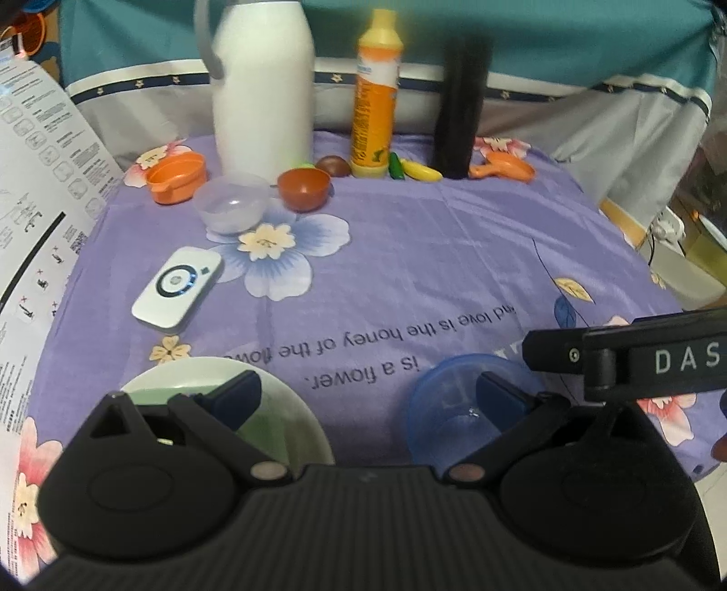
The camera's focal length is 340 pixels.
(1) From the camera, how far is the point at (261, 98), in inches? Format: JSON
Solution: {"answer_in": 13.7}
(2) Need to know if the point at (543, 178) is further from the camera than the white plate at (291, 409). Format: JSON
Solution: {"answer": true}
(3) Am I right that the point at (396, 76) is closer to the camera than the point at (270, 358), or not? Format: JSON
Solution: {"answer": false}
(4) At what distance from the camera does the point at (483, 123) appear, in inches? Format: JSON
Solution: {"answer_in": 20.9}
(5) What is the depth value of the point at (391, 514), in inches? Format: JSON
Solution: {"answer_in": 1.9}
